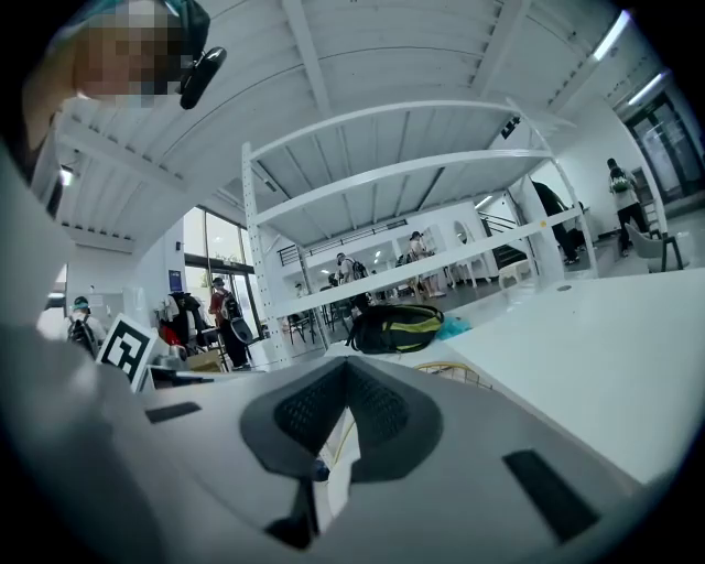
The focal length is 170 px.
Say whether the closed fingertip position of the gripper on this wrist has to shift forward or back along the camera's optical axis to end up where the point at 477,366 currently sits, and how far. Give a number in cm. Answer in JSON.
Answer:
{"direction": "forward", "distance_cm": 16.9}

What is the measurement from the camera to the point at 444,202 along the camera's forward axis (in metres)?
1.096

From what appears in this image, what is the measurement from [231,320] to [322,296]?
2753 millimetres

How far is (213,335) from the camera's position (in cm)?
251.6

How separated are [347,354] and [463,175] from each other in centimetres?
119.4

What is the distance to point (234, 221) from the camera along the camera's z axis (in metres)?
5.003

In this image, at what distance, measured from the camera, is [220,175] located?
4.693 feet

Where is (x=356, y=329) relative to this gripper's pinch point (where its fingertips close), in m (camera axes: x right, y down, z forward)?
(0.026, 0.204, 0.678)

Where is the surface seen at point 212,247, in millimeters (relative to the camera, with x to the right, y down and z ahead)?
(-4043, -855, 3932)

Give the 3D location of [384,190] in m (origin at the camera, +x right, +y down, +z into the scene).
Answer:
(0.162, -0.433, 0.765)

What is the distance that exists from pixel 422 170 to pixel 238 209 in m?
5.856

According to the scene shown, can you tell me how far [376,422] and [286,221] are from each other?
33.31 inches

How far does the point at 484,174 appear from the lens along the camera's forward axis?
761 millimetres

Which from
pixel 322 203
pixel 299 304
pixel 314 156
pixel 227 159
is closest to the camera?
pixel 299 304

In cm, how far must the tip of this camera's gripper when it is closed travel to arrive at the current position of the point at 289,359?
61.9

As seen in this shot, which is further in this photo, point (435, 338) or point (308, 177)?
point (308, 177)

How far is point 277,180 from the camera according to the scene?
932 mm

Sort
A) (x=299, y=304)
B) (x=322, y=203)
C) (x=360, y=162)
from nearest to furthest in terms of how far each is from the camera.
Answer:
(x=299, y=304), (x=322, y=203), (x=360, y=162)

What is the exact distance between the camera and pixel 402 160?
1.081 m

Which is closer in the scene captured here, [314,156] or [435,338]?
[435,338]

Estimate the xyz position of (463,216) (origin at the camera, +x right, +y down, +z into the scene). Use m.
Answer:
(2.184, -1.193, 2.825)

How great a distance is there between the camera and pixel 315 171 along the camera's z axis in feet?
3.236

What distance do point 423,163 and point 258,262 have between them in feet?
2.645

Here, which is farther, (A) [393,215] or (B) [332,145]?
(A) [393,215]

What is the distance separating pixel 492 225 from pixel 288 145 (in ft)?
12.091

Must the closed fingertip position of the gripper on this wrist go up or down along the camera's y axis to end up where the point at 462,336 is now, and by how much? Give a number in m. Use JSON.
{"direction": "down", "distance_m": 0.127}

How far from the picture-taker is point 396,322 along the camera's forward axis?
0.726 m
